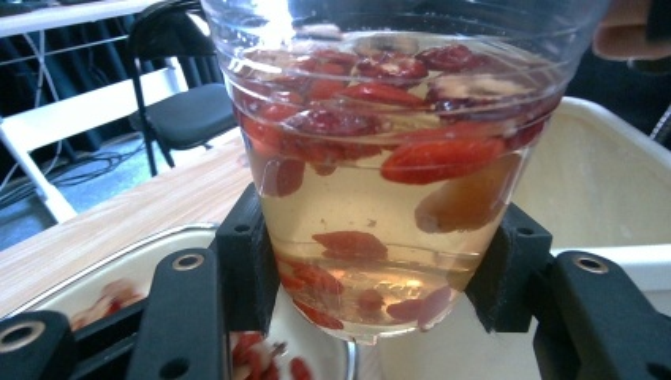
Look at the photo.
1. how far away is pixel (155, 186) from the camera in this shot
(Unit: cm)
Its depth is about 46.9 centimetres.
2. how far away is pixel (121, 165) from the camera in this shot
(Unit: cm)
Its depth is about 178.8 centimetres.
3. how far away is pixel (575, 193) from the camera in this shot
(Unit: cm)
Its depth is about 24.3 centimetres.
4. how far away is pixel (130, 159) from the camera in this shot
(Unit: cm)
Its depth is about 184.1 centimetres.
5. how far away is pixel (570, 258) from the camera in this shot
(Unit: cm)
Its depth is about 6.9 centimetres.
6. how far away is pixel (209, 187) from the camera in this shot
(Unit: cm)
Its depth is about 45.6 centimetres.
